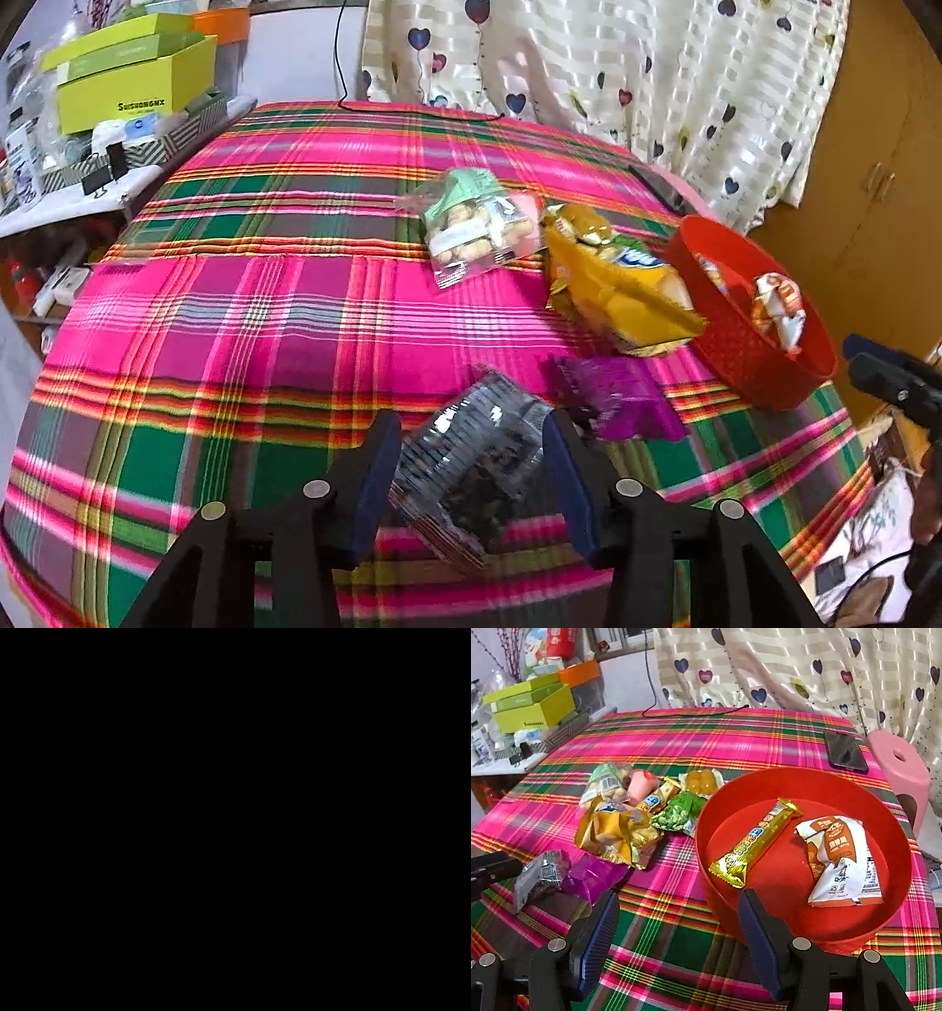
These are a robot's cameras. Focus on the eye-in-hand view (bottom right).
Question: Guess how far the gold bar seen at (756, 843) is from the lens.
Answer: The depth of the gold bar seen at (756, 843) is 23.9 cm.

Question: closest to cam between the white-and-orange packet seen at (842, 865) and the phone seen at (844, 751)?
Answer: Between the white-and-orange packet seen at (842, 865) and the phone seen at (844, 751), the one that comes first in depth is the white-and-orange packet.

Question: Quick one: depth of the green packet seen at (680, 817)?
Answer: The green packet seen at (680, 817) has a depth from the camera of 27.2 cm.

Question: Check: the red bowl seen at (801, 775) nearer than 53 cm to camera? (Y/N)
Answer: Y.

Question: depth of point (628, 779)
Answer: From the viewpoint of this photo, point (628, 779) is 34.8 cm away.

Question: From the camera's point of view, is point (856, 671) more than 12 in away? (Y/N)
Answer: Y.

